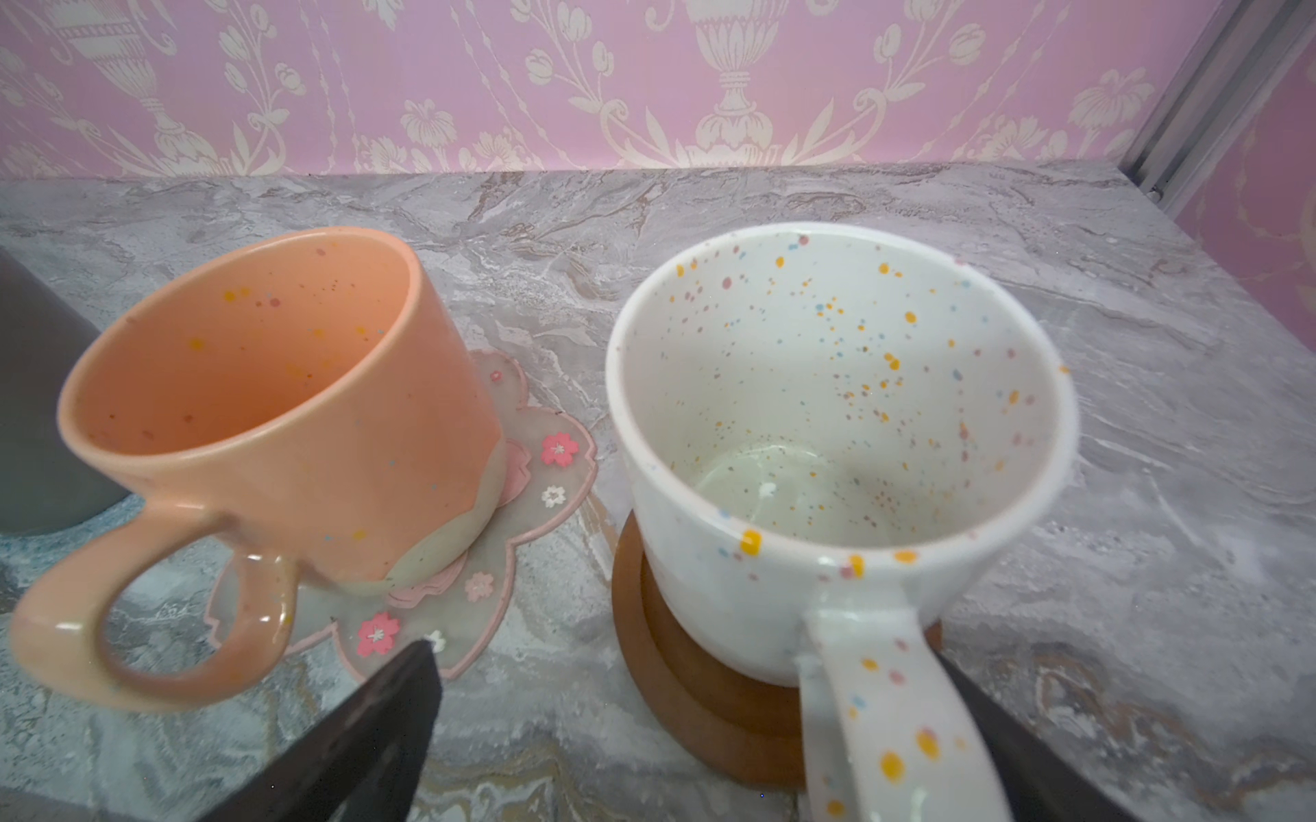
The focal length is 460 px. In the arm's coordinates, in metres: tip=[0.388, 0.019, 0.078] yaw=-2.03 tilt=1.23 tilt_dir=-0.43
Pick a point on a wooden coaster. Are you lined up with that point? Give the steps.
Wooden coaster: at (733, 717)
Where the gripper would land if lowered vertically: (671, 726)
Offset right in the picture ≈ 0.018 m
Offset up in the picture ≈ 0.002 m
Picture right, in the arm's axes = (cos(yaw), sin(yaw)) = (cos(-2.03), sin(-2.03)) = (-0.443, -0.896)
Picture up, in the arm's axes = (-sin(yaw), cos(yaw)) = (0.896, -0.443)
Move = offset right × picture right + offset up × picture up = 0.018 × (-0.443, -0.896) + 0.002 × (0.896, -0.443) = (-0.006, -0.017) m
Target = tip + move = (0.388, 0.019) + (-0.006, -0.017) = (0.382, 0.002) m
Distance to move = √((-0.006)² + (-0.017)²) = 0.018 m
Lined up (within 0.02 m)? 0.018 < 0.02, so yes
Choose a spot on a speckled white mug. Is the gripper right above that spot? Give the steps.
Speckled white mug: at (843, 401)
Where the gripper would land if lowered vertically: (671, 726)
Offset right in the picture ≈ 0.057 m
Offset up in the picture ≈ 0.070 m
Picture right, in the arm's axes = (cos(yaw), sin(yaw)) = (cos(-2.03), sin(-2.03)) = (-0.443, -0.896)
Picture up, in the arm's axes = (-sin(yaw), cos(yaw)) = (0.896, -0.443)
Move = offset right × picture right + offset up × picture up = 0.057 × (-0.443, -0.896) + 0.070 × (0.896, -0.443) = (0.037, -0.082) m
Target = tip + move = (0.388, 0.019) + (0.037, -0.082) = (0.425, -0.063) m
Distance to move = √(0.037² + (-0.082)²) = 0.090 m
Lined up (within 0.02 m)? 0.090 ≥ 0.02, so no
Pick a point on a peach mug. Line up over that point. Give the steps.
Peach mug: at (267, 335)
Where the gripper would land if lowered vertically: (671, 726)
Offset right in the picture ≈ -0.139 m
Offset up in the picture ≈ 0.102 m
Picture right, in the arm's axes = (cos(yaw), sin(yaw)) = (cos(-2.03), sin(-2.03)) = (-0.443, -0.896)
Picture up, in the arm's axes = (-sin(yaw), cos(yaw)) = (0.896, -0.443)
Move = offset right × picture right + offset up × picture up = -0.139 × (-0.443, -0.896) + 0.102 × (0.896, -0.443) = (0.153, 0.079) m
Target = tip + move = (0.388, 0.019) + (0.153, 0.079) = (0.541, 0.098) m
Distance to move = √(0.153² + 0.079²) = 0.172 m
Already lined up (within 0.02 m)? 0.172 ≥ 0.02, so no
